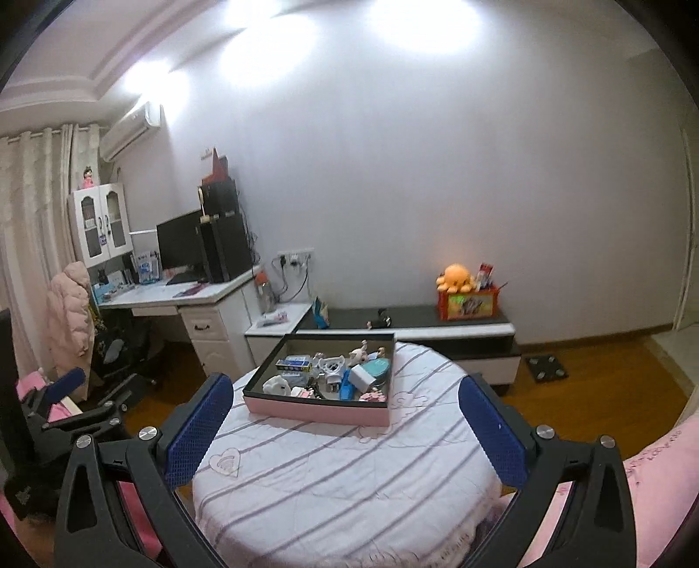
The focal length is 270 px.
**Question:** Distance from camera: which is greater, the spot at pixel (346, 214) or the spot at pixel (295, 303)?
**Answer:** The spot at pixel (295, 303).

**Question:** Can you tell how far the spot at pixel (337, 102) is from the camera? Roughly is fine. Say it as you would aloud.
**Answer:** One hundred twenty-four centimetres.

**Question:** Work out which of the spot at pixel (494, 227) and the spot at pixel (145, 140) is closer to the camera.
**Answer:** The spot at pixel (494, 227).

**Question:** Work out how far the spot at pixel (209, 86) is from the camera's viewpoint. Roughly is fine. Say it as you would aloud.
**Answer:** One hundred thirty-one centimetres.

**Question:** Give the depth of the spot at pixel (514, 360) relative to the camera. Roughly is fine. Say it as you would aloud.
**Answer:** One hundred eighteen centimetres.

